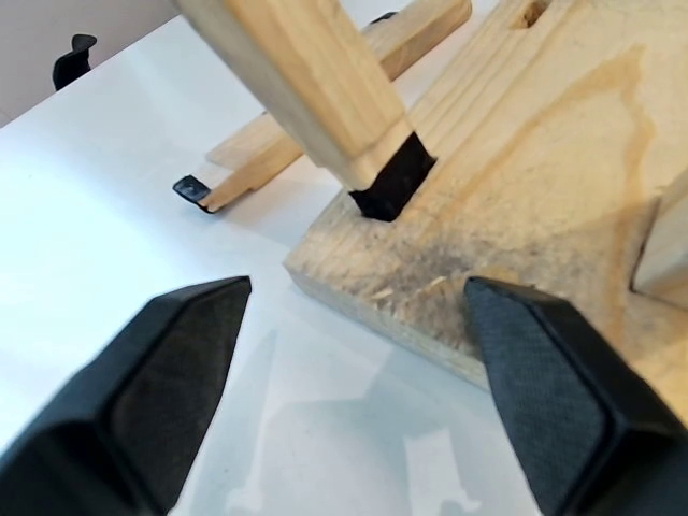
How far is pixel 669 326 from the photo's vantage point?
83 mm

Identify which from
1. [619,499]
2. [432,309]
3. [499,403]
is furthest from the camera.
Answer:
[432,309]

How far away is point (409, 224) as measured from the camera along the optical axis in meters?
0.121

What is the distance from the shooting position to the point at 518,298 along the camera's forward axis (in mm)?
72

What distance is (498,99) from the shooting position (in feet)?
0.474

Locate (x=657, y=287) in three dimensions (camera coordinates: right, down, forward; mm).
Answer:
(80, 3, 84)

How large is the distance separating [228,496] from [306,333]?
2.33 inches

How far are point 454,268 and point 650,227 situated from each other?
0.057 meters

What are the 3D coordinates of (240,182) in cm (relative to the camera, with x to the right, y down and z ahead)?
(-6.4, -5.5, 19.4)

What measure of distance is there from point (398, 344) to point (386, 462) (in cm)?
3.7

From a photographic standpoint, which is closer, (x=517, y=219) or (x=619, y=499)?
(x=619, y=499)

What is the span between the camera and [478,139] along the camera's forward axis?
0.438 feet

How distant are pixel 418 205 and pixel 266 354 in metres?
0.084

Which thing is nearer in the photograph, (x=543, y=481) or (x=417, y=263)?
(x=543, y=481)

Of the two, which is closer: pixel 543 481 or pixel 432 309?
pixel 543 481

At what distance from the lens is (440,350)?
0.331ft

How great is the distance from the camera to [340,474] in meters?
0.103

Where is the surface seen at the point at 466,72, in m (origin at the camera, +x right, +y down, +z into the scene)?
(0.060, -0.103, 0.166)

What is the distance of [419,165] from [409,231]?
0.028 meters

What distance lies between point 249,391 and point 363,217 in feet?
0.266

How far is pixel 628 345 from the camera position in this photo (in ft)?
0.274

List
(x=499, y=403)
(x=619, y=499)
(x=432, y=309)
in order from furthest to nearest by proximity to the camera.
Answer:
(x=432, y=309)
(x=499, y=403)
(x=619, y=499)

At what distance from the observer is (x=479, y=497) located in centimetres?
9.1
